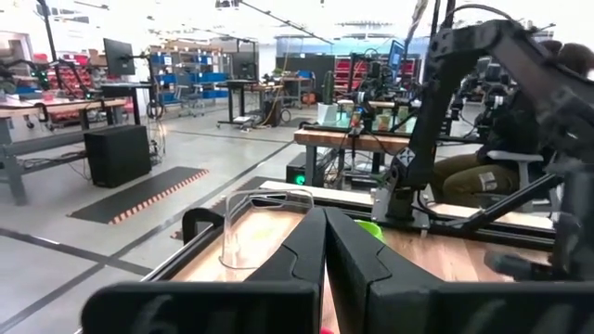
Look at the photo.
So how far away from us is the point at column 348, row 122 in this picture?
1.95 m
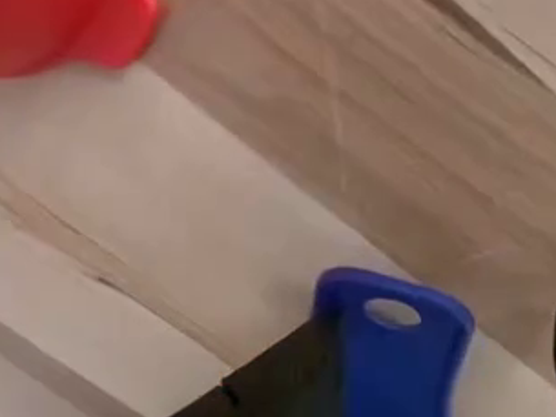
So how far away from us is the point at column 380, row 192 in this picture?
0.11 m
